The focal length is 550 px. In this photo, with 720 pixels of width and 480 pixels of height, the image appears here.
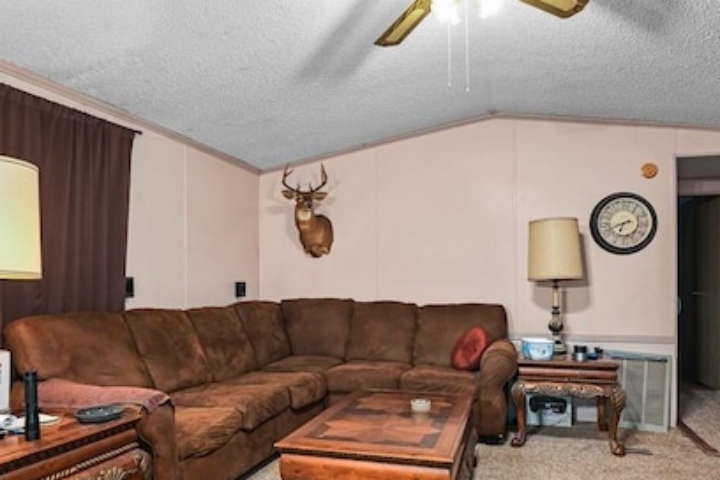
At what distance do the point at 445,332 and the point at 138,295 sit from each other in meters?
2.24

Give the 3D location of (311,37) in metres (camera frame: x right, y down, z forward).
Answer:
(-0.25, -0.99, 2.82)

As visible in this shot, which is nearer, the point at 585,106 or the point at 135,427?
the point at 135,427

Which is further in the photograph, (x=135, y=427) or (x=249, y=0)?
(x=249, y=0)

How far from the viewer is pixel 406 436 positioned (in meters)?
2.18

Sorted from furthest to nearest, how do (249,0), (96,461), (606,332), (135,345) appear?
(606,332)
(135,345)
(249,0)
(96,461)

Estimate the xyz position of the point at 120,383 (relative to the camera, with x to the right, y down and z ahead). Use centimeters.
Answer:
(-120, 72, 266)

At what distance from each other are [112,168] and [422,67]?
76.9 inches

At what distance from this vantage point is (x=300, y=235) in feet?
15.6

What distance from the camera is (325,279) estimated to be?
4.92 meters

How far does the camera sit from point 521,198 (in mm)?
4511

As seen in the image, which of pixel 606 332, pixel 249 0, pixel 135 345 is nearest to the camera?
pixel 249 0

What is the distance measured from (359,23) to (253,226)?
104 inches

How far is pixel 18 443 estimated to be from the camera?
62.7 inches

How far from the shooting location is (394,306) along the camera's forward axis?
4.50 m

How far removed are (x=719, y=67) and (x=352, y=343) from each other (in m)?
2.96

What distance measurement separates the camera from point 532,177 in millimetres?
4498

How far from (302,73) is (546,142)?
220 cm

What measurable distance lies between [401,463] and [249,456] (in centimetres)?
112

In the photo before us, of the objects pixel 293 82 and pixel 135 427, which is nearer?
pixel 135 427

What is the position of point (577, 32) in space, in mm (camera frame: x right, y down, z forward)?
(1084, -1024, 2887)

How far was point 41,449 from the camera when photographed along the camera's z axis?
1.56m

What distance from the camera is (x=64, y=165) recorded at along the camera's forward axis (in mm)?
2947
